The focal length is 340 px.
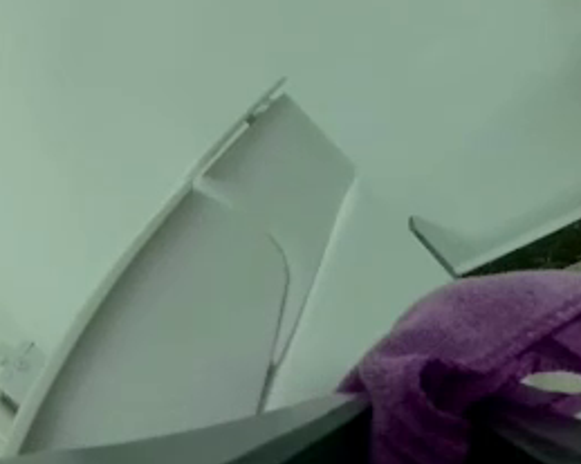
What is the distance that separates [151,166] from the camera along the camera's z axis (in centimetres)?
70.8

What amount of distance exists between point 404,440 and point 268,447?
0.135ft

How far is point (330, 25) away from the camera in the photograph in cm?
41.7

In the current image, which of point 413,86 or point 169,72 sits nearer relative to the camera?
point 413,86

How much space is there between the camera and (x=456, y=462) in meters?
0.080

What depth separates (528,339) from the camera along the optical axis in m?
0.079

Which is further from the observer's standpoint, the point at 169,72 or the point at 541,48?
the point at 169,72

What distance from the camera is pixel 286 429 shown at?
0.079 metres

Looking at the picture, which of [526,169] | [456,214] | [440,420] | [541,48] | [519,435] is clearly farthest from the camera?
[456,214]

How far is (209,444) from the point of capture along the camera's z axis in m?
0.072

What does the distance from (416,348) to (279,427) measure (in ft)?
0.148

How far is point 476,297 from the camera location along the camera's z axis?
9.4 centimetres

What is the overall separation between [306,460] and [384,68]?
46.1 centimetres

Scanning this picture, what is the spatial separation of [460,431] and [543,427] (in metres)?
0.025

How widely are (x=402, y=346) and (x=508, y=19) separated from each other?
43.1cm

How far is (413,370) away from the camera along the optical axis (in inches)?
3.44

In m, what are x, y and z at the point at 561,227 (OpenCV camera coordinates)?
(0.429, -0.008, 0.429)

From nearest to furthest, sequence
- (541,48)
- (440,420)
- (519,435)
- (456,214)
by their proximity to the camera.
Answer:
(519,435) < (440,420) < (541,48) < (456,214)

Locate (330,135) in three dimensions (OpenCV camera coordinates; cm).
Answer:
(5.7, -14.9, 52.0)

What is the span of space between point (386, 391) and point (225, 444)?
4.6 cm

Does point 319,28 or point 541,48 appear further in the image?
point 319,28

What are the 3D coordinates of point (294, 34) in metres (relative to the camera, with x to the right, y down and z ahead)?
(-0.007, -0.270, 0.443)

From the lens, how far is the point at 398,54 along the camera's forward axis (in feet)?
1.325
